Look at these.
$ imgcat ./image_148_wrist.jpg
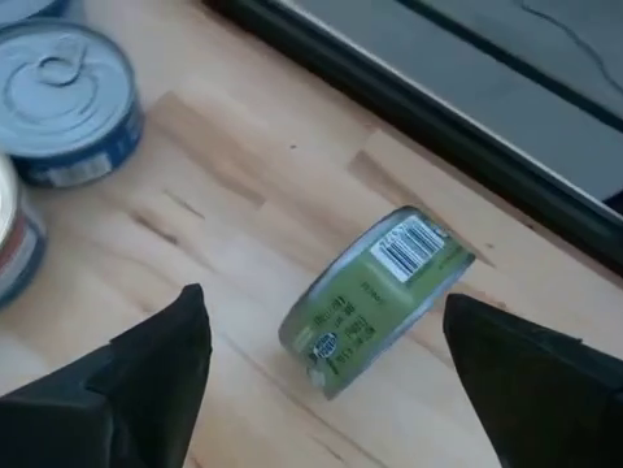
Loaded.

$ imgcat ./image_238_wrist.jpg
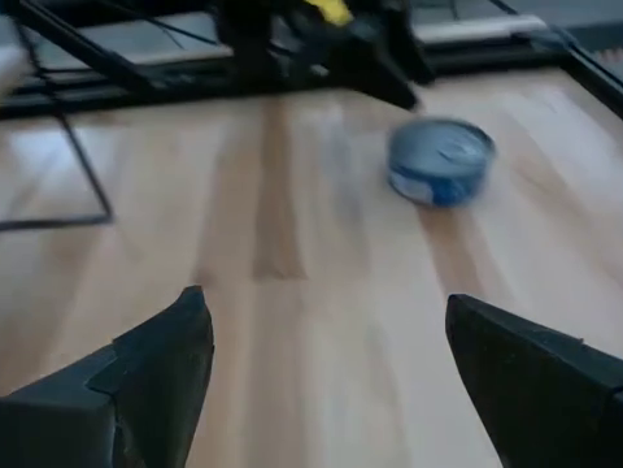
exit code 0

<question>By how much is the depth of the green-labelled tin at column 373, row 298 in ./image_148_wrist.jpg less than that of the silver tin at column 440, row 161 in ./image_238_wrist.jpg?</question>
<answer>19.3 cm.</answer>
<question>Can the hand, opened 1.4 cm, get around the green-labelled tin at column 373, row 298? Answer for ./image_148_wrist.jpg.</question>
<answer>No.</answer>
